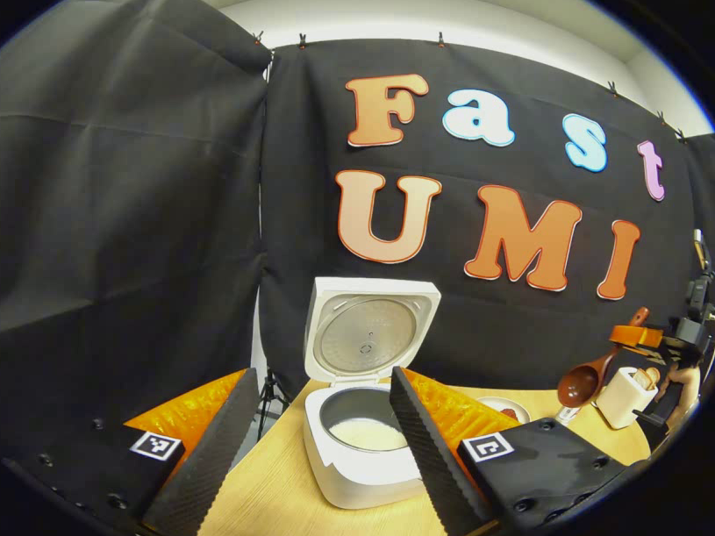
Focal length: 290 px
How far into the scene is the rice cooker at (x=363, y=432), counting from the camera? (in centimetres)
About 49.5 cm from the camera.
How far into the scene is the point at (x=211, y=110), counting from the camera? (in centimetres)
About 57.9 cm from the camera.
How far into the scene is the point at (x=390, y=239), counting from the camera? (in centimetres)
About 81.2 cm from the camera.
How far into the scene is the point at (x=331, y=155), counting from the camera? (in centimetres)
About 82.5 cm from the camera.
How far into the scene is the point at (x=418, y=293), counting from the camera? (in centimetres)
About 42.2 cm from the camera.
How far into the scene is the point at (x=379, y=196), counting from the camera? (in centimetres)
About 80.1 cm from the camera.
